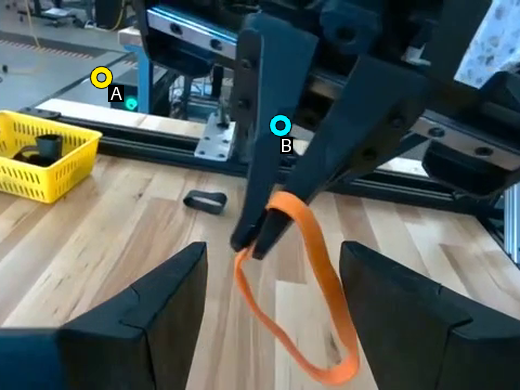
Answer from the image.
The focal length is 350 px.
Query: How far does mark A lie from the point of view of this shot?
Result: Estimated at 3.479 metres.
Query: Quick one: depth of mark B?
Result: Close to 0.124 metres.
